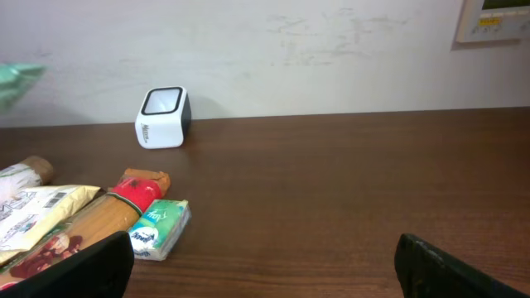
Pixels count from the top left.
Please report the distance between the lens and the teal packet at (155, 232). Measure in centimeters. That's 30.0 centimeters.
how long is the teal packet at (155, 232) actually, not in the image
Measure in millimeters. Best guess, 75 millimeters.
